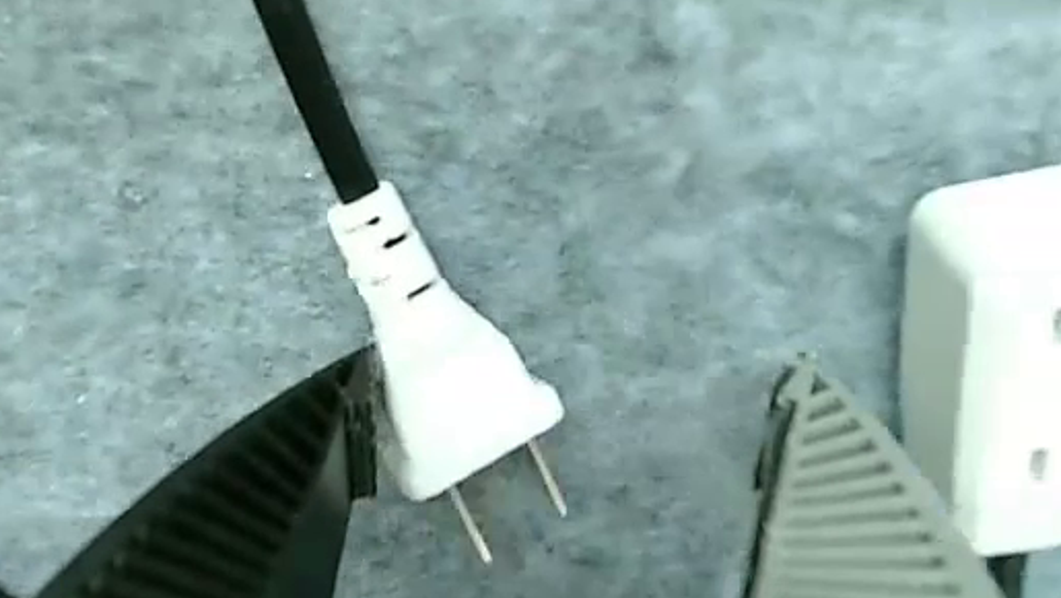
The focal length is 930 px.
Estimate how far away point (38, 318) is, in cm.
12.9
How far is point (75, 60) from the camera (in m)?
0.114
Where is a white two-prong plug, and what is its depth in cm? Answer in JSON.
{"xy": [448, 392], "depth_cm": 12.1}
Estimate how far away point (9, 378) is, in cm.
13.3
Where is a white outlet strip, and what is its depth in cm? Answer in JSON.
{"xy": [1004, 357], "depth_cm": 10.6}
